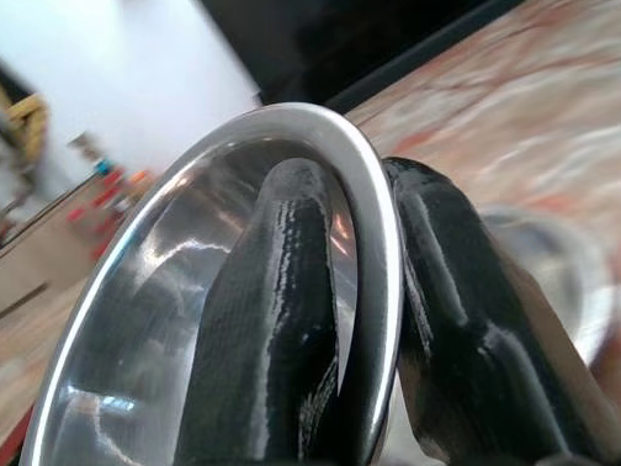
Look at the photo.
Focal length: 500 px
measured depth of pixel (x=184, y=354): 163 mm
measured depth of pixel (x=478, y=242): 69 mm
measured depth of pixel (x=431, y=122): 619 mm
